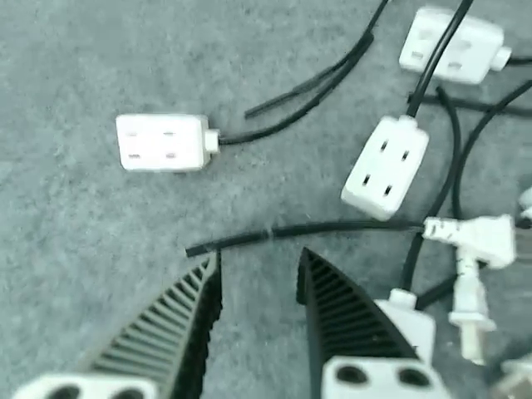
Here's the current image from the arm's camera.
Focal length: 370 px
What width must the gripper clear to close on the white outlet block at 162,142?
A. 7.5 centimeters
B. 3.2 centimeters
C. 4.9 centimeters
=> B
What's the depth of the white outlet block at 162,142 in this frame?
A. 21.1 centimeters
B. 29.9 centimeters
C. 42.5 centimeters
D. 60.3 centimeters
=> A
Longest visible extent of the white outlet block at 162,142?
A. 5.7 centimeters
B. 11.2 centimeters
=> A
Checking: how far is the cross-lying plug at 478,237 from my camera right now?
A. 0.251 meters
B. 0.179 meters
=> B
